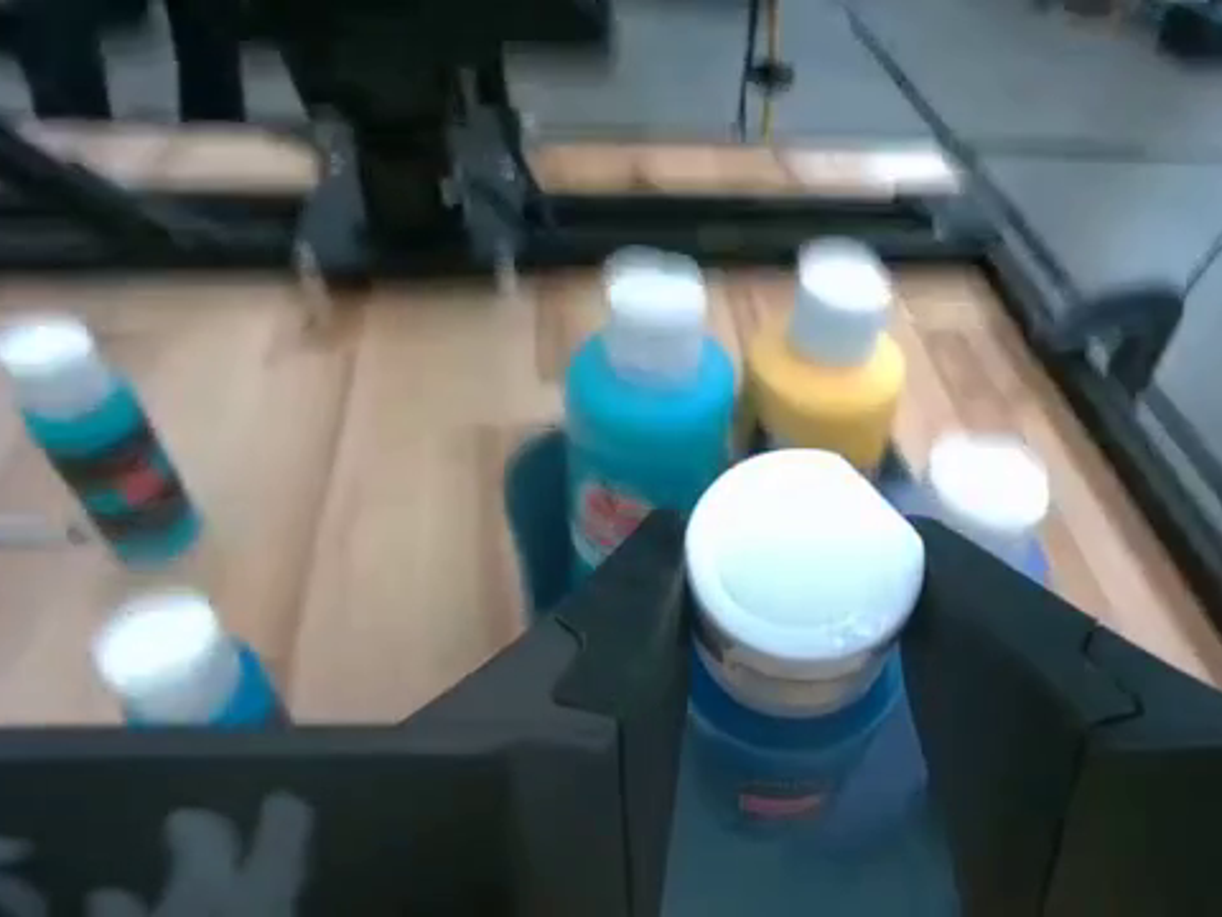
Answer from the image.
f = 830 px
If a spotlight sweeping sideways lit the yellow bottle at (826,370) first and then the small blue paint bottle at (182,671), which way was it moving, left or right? left
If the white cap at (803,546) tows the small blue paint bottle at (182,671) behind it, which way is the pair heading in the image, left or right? right
